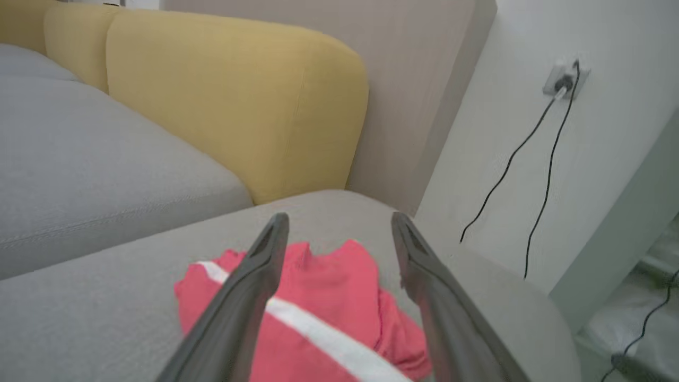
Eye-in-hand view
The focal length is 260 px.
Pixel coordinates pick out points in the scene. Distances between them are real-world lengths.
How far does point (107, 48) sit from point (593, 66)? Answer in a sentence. The 3D distance between point (593, 66) and point (107, 48) comes to 154.5 cm.
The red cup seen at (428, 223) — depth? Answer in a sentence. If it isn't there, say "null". null
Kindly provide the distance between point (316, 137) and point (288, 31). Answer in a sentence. The straight-line distance between point (316, 137) and point (288, 31) is 23.6 cm.
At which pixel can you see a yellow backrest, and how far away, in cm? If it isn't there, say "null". (228, 101), 60.4 cm
